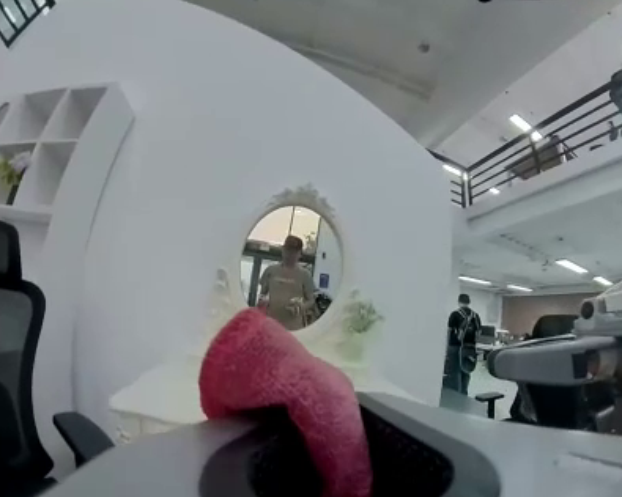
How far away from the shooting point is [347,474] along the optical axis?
0.060m

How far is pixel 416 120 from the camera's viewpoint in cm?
493.8

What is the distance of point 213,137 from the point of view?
1178 millimetres

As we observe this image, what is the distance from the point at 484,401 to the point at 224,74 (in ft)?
8.452

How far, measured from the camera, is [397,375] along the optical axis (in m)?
1.080

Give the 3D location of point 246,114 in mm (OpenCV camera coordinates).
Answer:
(-364, -745, 1244)

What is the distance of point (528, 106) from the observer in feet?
10.638

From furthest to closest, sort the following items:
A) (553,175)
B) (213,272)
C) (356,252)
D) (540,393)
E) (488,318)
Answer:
(488,318), (553,175), (356,252), (213,272), (540,393)

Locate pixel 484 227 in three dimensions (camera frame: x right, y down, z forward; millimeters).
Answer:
(2854, -424, 3361)

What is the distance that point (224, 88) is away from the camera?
4.162 ft

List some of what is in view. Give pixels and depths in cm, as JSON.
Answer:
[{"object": "cloth", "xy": [293, 404], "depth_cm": 6.6}]

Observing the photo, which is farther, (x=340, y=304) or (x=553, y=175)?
(x=553, y=175)

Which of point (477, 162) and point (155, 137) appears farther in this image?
point (477, 162)

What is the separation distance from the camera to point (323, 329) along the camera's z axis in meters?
1.039

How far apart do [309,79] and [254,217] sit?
103.1cm

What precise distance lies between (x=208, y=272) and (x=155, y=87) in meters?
1.202

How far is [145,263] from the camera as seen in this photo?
0.982 meters

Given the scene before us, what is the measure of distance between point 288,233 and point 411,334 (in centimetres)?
84.8
